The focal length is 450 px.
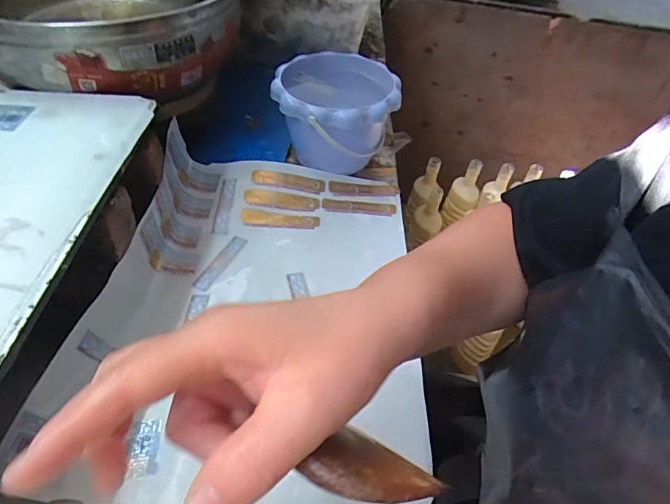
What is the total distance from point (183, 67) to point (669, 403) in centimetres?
49.4

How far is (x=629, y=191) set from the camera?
0.787ft

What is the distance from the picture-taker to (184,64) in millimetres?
480

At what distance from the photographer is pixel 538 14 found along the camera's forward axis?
4.003ft

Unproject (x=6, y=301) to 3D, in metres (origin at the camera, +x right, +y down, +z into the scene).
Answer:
(-0.212, 0.032, 0.291)

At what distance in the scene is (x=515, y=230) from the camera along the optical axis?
0.328 m

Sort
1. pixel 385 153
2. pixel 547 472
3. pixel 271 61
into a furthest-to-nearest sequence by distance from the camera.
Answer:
1. pixel 271 61
2. pixel 385 153
3. pixel 547 472

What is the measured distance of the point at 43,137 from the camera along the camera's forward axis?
40.5 centimetres

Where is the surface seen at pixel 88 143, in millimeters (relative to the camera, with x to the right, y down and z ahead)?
(-220, -97, 402)

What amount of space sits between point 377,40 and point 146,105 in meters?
0.605

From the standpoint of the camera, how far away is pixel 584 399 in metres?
0.212

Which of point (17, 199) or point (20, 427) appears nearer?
point (20, 427)

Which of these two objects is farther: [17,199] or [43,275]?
[17,199]

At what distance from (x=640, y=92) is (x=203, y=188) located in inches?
49.73

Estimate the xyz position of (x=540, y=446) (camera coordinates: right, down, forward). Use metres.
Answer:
(0.100, 0.095, 0.220)

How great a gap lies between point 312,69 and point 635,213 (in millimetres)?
462

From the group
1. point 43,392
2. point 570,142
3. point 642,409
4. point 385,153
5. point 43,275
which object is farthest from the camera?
point 570,142

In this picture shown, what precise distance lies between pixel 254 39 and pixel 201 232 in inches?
15.20

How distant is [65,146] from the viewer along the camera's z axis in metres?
0.396

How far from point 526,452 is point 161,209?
39.2 centimetres

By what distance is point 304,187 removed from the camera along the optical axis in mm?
563

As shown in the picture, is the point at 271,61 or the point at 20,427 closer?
the point at 20,427

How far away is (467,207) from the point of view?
120.0 cm
